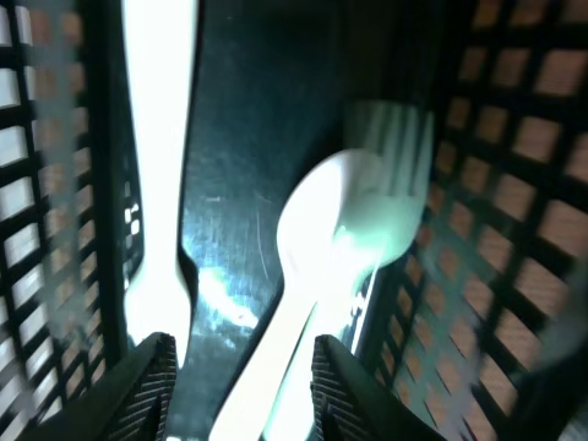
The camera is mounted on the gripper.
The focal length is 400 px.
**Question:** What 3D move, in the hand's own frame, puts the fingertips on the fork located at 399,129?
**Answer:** Move 0.048 m to the right, 0.046 m up and 0.049 m forward.

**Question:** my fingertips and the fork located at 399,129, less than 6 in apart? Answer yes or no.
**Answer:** yes

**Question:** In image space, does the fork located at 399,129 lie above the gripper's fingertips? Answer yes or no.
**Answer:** Yes.

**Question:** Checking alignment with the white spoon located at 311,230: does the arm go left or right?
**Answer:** The white spoon located at 311,230? right.

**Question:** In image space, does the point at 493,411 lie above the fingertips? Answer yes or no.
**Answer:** No.

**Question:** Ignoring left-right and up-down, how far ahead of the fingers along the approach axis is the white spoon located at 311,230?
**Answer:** Estimated 0.047 m.

